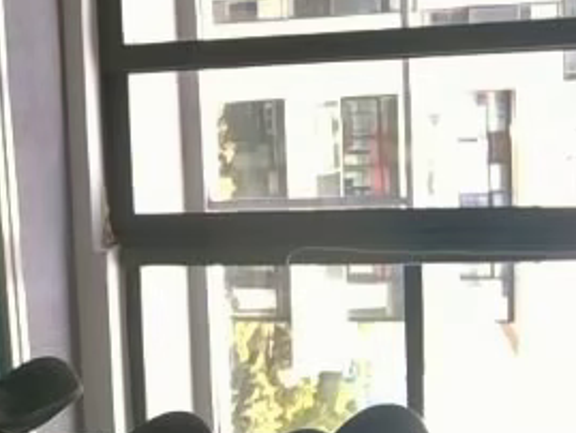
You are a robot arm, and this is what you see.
pixel (508, 374) distance from viewpoint - 2.05 metres.
pixel (476, 382) depth estimate - 2.07 metres.
pixel (345, 228) z-depth - 2.15 metres.
distance camera to pixel (386, 1) - 2.10 metres.
pixel (335, 136) z distance from camera - 2.16 metres.
distance camera to pixel (328, 157) - 2.17 metres.
